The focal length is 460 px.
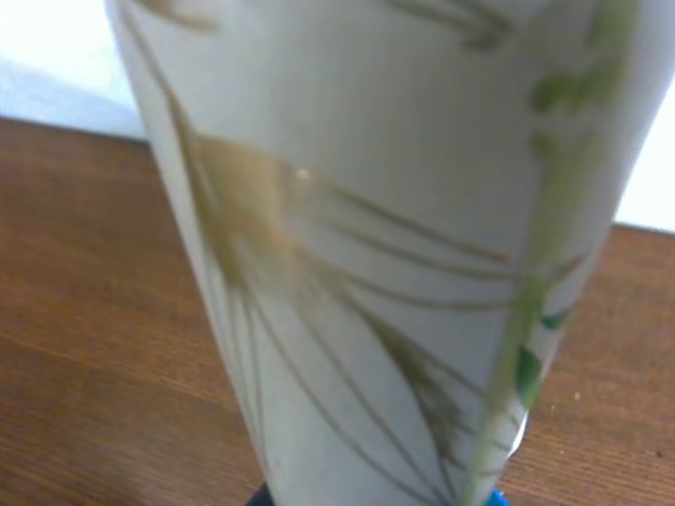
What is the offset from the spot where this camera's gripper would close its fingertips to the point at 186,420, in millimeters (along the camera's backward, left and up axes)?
(-154, 87, -55)

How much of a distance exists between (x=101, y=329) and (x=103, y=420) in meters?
0.053

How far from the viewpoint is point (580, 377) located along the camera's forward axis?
21.7 cm

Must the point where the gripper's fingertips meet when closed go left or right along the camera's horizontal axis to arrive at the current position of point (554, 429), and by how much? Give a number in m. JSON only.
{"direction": "right", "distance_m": 0.097}

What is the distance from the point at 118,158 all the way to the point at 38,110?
7.1 cm

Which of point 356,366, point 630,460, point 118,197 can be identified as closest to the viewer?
point 356,366

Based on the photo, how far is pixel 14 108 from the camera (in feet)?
1.169

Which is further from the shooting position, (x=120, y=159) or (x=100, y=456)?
(x=120, y=159)

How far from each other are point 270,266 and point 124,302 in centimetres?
26.2

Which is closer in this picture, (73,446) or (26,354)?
(73,446)

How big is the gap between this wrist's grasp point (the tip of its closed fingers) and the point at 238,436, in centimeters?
16.8

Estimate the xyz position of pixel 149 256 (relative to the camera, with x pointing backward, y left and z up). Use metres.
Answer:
(-0.296, 0.117, -0.002)

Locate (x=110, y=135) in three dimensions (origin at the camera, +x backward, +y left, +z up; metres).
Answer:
(-0.347, 0.165, 0.086)

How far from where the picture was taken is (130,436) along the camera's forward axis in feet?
0.824

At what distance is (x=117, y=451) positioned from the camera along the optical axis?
24.9 cm

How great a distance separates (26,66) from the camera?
0.293m

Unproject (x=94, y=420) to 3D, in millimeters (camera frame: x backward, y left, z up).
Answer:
(-259, 132, -92)

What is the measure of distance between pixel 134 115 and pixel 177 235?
86mm

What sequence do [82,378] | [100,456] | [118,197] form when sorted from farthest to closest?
[118,197] → [82,378] → [100,456]

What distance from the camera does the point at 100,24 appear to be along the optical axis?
0.232 m

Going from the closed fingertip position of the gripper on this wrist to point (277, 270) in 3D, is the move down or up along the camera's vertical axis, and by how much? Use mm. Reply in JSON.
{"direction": "up", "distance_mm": 32}

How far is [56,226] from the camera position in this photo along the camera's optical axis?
0.321m

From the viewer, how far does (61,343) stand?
0.283 meters

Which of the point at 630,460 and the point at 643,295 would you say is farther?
the point at 643,295

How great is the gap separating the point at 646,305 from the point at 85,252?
13.18 inches

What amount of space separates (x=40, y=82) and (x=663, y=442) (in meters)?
0.409

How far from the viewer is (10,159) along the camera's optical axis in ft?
1.170
